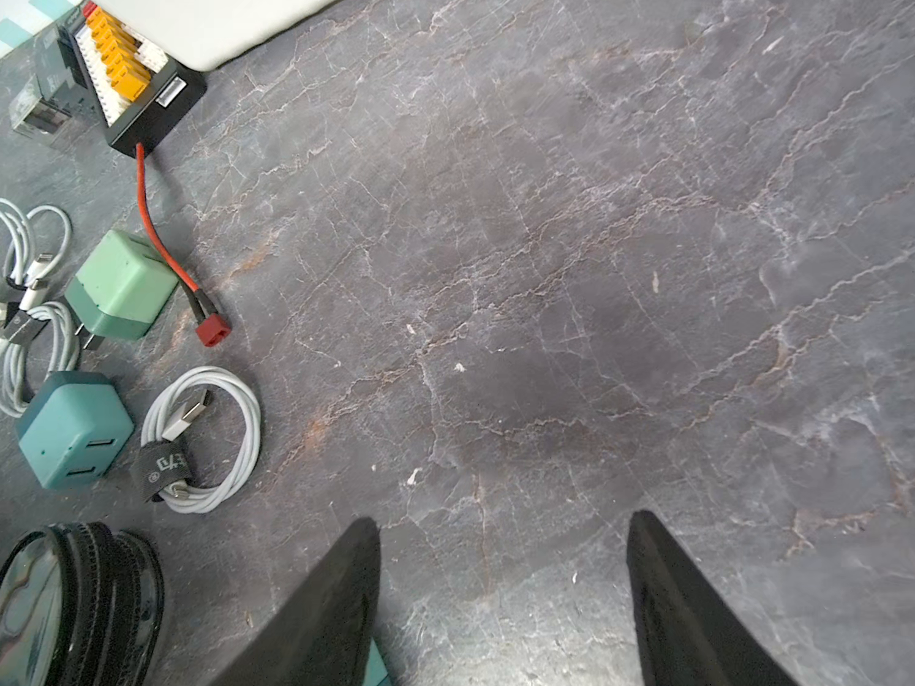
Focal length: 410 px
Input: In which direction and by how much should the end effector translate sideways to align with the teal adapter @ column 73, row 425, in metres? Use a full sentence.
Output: The left-right offset of the teal adapter @ column 73, row 425 with respect to the end effector is 0.220 metres left.
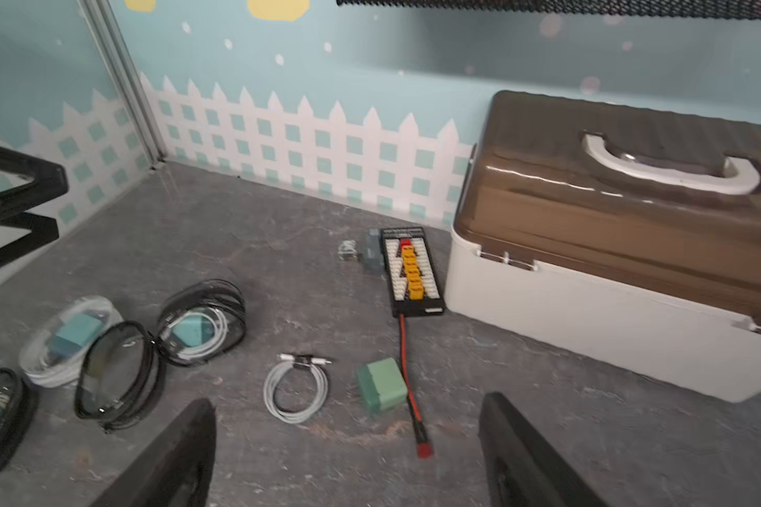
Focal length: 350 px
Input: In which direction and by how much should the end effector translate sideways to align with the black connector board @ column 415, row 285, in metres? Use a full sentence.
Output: The left-right offset of the black connector board @ column 415, row 285 with respect to the end effector is 0.092 metres right.
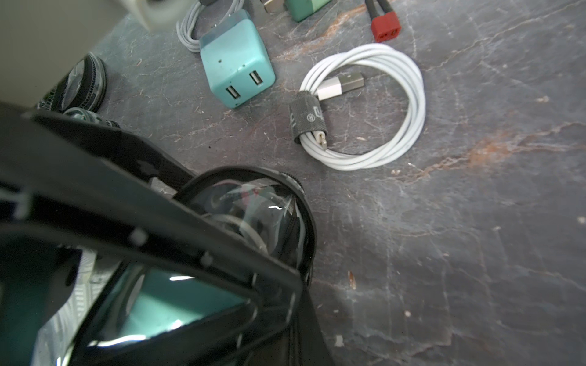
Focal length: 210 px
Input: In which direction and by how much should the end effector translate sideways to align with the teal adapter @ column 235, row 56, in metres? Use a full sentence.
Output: The left-right offset of the teal adapter @ column 235, row 56 with respect to the end effector is 0.034 metres left.
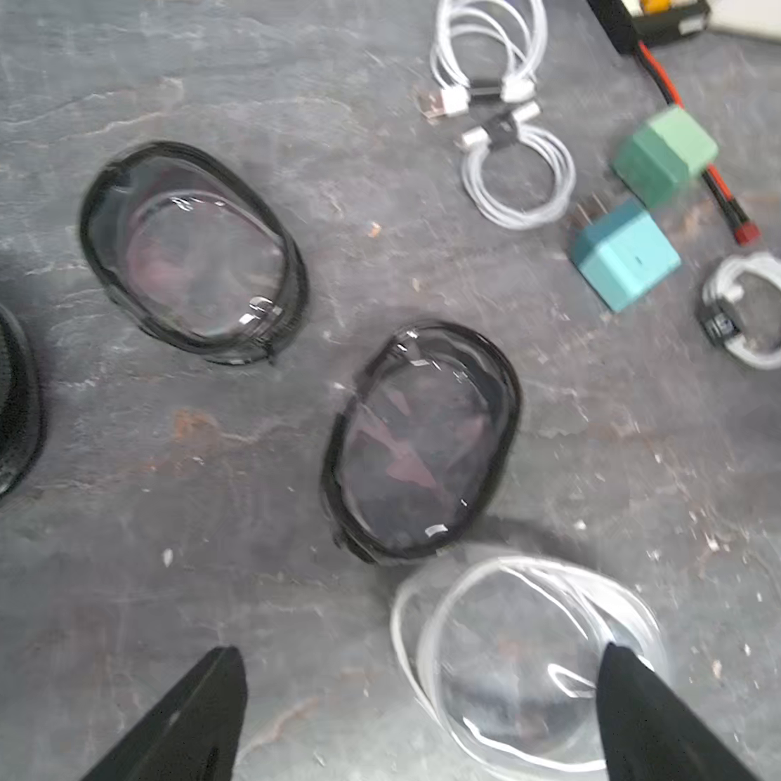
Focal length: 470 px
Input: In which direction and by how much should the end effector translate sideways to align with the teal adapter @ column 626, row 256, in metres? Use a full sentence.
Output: The left-right offset of the teal adapter @ column 626, row 256 with respect to the end effector is 0.115 metres right.
